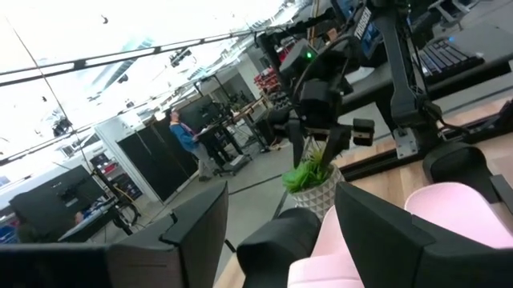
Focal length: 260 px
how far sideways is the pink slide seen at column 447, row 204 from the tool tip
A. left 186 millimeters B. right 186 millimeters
B
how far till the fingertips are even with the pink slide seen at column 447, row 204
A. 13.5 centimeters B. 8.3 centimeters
A
